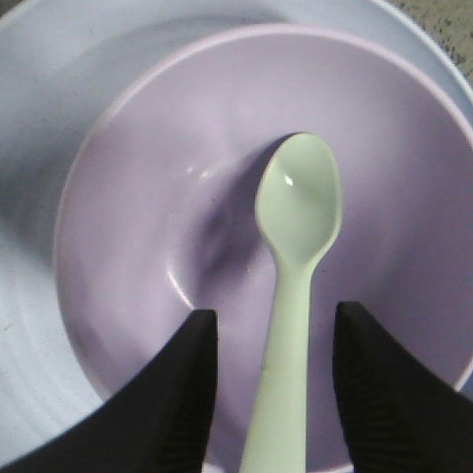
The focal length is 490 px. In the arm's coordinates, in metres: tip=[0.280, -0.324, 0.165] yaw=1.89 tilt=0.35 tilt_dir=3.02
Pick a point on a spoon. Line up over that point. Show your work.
Spoon: pixel (299, 196)
Where the gripper would land: (243, 279)
Gap right in the image ≈ 0.020 m
Gap up in the image ≈ 0.032 m
Image right, in the arm's axes = (cos(yaw), sin(yaw)) = (cos(1.89), sin(1.89)) = (-0.314, 0.949)
Image up, in the arm's axes = (-sin(yaw), cos(yaw)) = (-0.949, -0.314)
Move = gap right × image right + gap up × image up = 0.020 × (-0.314, 0.949) + 0.032 × (-0.949, -0.314) = (-0.037, 0.009) m
Target = tip + move = (0.280, -0.324) + (-0.037, 0.009) = (0.243, -0.315) m
Length of the move = √((-0.037)² + 0.009²) = 0.038 m
Already lined up (within 0.02 m)? 0.038 ≥ 0.02, so no
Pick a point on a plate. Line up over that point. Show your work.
Plate: pixel (49, 68)
Where the gripper would land: (243, 279)
Gap right in the image ≈ -0.069 m
Gap up in the image ≈ 0.078 m
Image right, in the arm's axes = (cos(yaw), sin(yaw)) = (cos(1.89), sin(1.89)) = (-0.314, 0.949)
Image up, in the arm's axes = (-sin(yaw), cos(yaw)) = (-0.949, -0.314)
Move = gap right × image right + gap up × image up = -0.069 × (-0.314, 0.949) + 0.078 × (-0.949, -0.314) = (-0.052, -0.090) m
Target = tip + move = (0.280, -0.324) + (-0.052, -0.090) = (0.228, -0.414) m
Length of the move = √((-0.052)² + (-0.090)²) = 0.104 m
Already lined up (within 0.02 m)? 0.104 ≥ 0.02, so no
